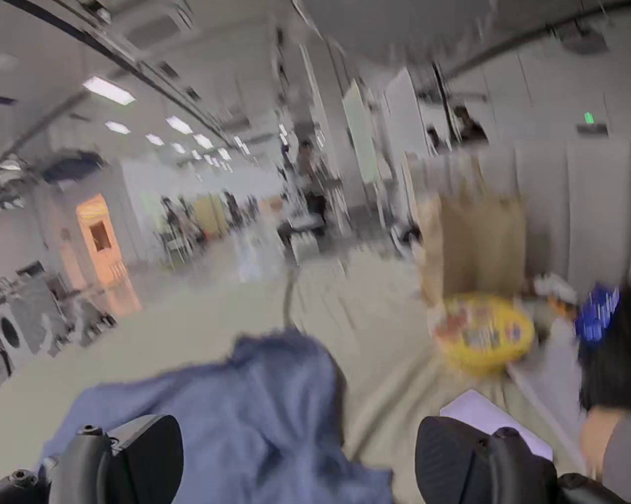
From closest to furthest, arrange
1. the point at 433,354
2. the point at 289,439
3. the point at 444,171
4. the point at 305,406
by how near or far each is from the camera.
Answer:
the point at 289,439 → the point at 305,406 → the point at 433,354 → the point at 444,171

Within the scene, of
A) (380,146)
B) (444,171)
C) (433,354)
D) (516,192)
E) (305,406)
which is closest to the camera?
(305,406)

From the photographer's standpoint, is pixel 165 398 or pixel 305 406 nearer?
pixel 305 406

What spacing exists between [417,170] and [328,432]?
1.10m

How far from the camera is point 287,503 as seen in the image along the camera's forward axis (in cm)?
22.2

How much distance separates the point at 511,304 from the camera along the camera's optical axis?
42.9 cm

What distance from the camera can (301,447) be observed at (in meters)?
0.30

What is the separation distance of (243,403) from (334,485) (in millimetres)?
233

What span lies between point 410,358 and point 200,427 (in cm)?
37.1

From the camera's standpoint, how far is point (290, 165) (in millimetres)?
4201

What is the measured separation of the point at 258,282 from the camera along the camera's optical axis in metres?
1.08

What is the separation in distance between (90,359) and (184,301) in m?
0.45

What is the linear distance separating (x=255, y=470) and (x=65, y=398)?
2.029 ft

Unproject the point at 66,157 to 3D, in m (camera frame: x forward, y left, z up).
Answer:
(4.580, 5.563, 2.483)

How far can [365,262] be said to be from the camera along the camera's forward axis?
40.15 inches

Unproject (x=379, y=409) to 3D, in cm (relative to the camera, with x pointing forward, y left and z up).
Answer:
(34.7, -9.4, -21.8)

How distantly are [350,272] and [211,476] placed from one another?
75.4cm

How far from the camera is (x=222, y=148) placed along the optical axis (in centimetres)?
629.5

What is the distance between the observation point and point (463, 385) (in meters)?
0.35

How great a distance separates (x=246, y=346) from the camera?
54.1cm

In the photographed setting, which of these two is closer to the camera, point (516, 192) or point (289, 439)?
point (289, 439)

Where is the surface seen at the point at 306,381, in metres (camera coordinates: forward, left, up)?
(0.443, 0.014, -0.219)

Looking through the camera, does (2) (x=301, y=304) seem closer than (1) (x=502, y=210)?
No
